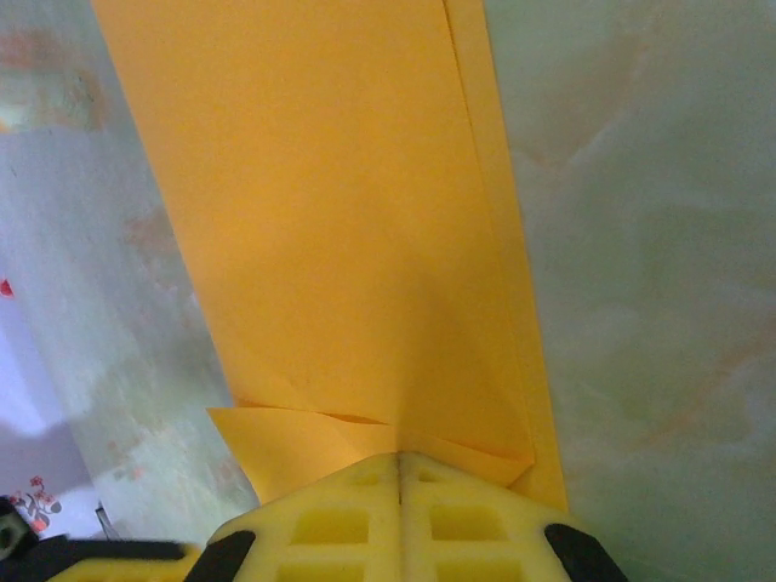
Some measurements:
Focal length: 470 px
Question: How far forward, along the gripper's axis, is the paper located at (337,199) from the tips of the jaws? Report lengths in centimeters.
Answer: Approximately 1.4 cm.

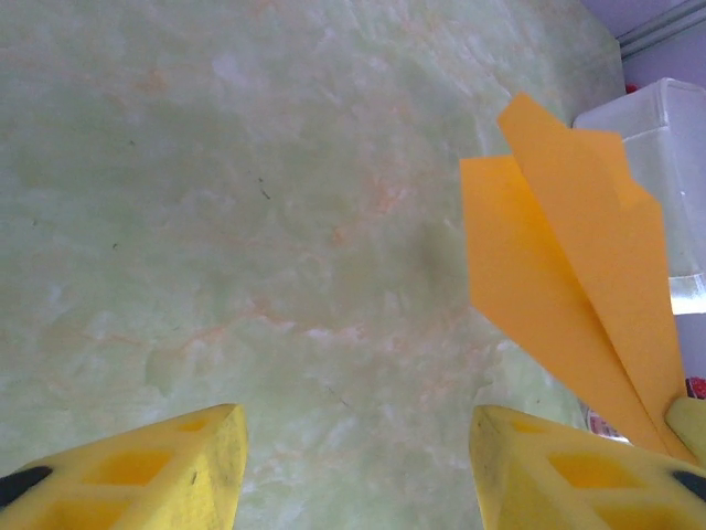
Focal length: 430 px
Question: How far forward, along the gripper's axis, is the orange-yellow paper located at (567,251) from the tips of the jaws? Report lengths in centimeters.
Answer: Approximately 13.4 cm.

